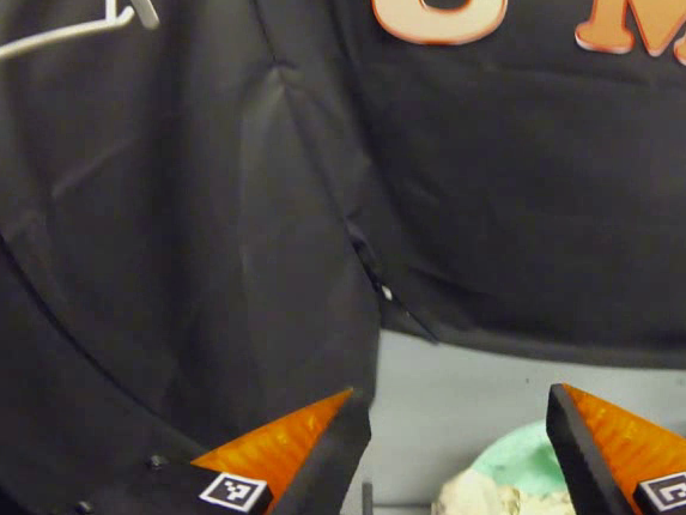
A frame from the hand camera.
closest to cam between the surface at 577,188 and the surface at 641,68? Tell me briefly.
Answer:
Should be the surface at 641,68.
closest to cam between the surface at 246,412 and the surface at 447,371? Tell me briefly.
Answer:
Should be the surface at 246,412.
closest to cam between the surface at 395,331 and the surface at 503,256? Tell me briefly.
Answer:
Should be the surface at 503,256.
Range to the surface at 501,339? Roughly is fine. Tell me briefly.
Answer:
Estimated at 99 cm.
